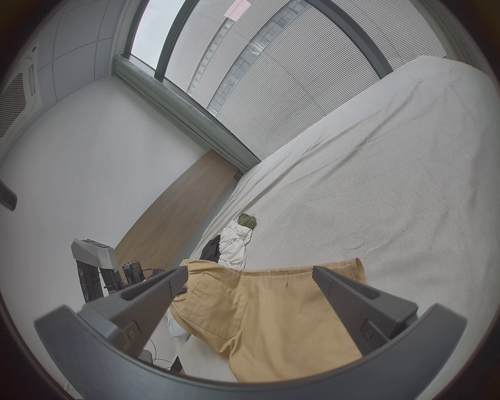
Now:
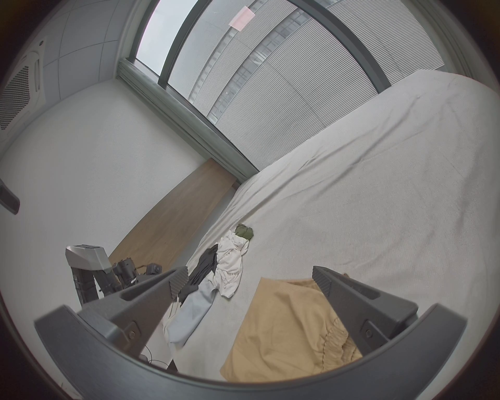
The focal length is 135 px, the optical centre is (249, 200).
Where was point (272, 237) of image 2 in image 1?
[276, 224]
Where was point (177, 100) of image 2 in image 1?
[176, 93]
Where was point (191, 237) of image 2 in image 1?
[194, 230]
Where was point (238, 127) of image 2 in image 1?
[238, 116]
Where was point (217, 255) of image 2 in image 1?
[219, 246]
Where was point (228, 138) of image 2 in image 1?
[228, 129]
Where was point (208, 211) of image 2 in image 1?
[210, 203]
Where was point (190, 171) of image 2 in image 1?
[190, 163]
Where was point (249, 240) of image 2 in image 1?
[252, 229]
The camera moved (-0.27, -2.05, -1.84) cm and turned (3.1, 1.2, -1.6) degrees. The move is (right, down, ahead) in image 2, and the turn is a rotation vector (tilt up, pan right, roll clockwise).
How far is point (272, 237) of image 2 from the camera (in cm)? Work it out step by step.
Same point in image 1: (276, 224)
Lens distortion: small
Corrected for the turn = (276, 224) rotated by (-3.1, -1.2, 1.6) degrees = (273, 232)
Shift in y = 232 - 237 = -5 px, too small to triangulate
Depth ≈ 44.3 cm
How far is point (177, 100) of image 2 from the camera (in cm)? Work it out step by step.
Same point in image 1: (176, 93)
Lens distortion: too large to triangulate
Depth ≈ 110.1 cm
